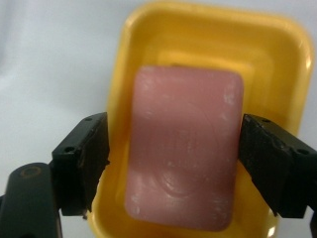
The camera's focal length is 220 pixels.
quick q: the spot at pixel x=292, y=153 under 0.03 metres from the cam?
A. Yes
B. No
B
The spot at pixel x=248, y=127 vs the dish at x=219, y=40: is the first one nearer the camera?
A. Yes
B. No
A
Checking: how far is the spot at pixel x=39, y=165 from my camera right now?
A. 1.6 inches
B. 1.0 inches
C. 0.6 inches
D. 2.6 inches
D
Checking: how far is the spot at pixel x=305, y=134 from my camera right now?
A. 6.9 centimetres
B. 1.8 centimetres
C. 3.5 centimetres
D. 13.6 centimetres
D
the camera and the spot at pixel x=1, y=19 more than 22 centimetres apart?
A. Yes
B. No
B
